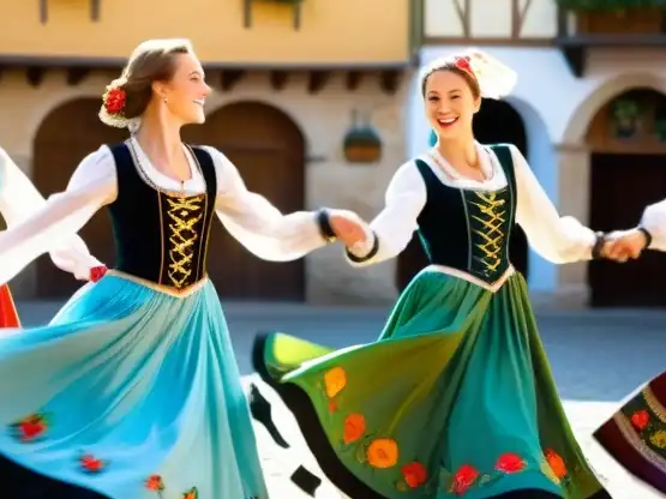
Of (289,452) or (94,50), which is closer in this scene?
(289,452)

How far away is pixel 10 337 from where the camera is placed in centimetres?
652

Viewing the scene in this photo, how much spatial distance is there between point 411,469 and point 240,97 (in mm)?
20195

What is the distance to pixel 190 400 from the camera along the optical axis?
650cm

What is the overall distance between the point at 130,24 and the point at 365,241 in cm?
1971

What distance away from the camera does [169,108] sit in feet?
22.5

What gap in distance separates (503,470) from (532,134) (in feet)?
68.4

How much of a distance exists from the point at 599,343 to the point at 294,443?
1430 cm

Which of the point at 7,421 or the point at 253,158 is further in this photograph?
the point at 253,158

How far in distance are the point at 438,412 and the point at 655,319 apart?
61.4 ft

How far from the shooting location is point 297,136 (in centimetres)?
2758

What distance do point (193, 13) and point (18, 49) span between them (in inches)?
83.2

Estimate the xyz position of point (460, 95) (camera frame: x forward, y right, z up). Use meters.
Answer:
(7.45, 0.43, 0.52)

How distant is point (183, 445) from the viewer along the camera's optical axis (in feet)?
20.9

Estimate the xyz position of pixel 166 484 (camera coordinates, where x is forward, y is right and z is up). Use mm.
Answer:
(6259, -471, -663)

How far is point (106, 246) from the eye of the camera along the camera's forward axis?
27454 mm

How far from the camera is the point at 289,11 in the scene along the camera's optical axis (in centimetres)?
2675

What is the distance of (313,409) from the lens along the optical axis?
6858 millimetres

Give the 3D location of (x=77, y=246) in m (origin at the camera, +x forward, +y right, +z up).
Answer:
(7.66, -0.88, 0.01)

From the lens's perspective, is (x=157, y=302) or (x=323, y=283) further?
(x=323, y=283)

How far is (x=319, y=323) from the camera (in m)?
24.0
